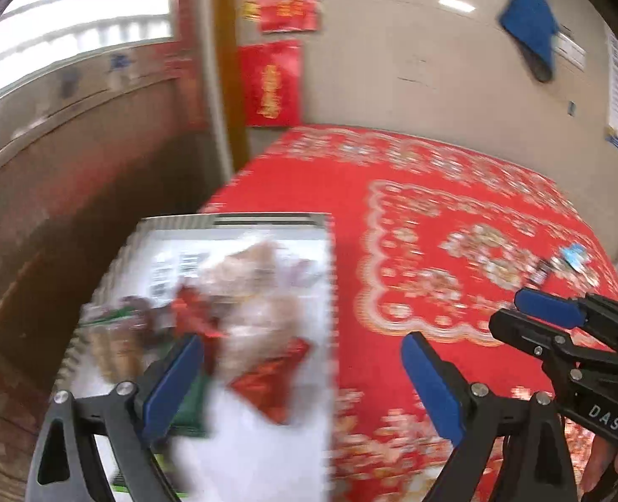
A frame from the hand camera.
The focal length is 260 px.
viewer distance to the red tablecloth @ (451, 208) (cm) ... 35
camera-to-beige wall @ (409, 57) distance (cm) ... 49
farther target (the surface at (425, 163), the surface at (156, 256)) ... surface at (425, 163)
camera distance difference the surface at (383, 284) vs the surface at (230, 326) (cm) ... 9
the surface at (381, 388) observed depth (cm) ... 17
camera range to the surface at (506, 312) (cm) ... 11
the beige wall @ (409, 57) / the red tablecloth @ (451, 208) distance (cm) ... 45
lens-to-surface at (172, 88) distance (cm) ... 43
